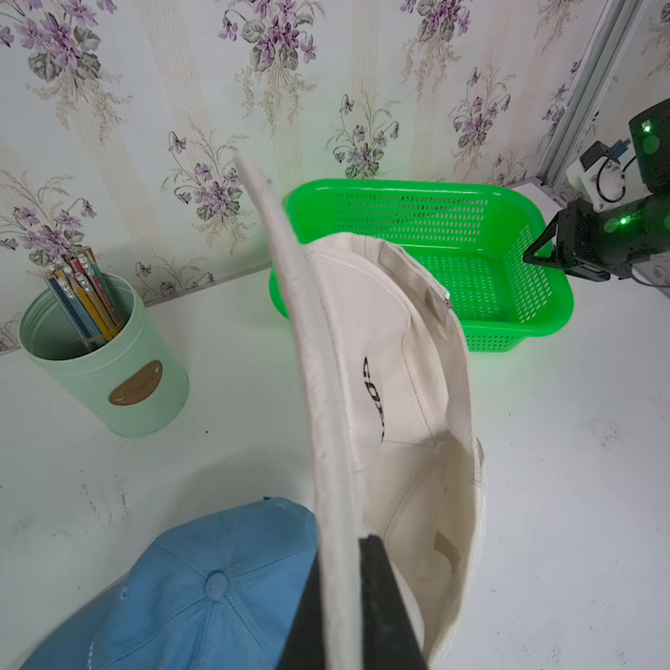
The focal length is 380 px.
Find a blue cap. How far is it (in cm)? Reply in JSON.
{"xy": [196, 620], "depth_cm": 26.8}
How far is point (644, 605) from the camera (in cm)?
38.0
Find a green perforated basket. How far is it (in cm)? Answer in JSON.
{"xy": [469, 229], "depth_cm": 63.1}
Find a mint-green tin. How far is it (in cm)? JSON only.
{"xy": [128, 380], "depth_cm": 38.6}
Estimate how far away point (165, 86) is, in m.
0.434
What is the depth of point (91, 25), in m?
0.374
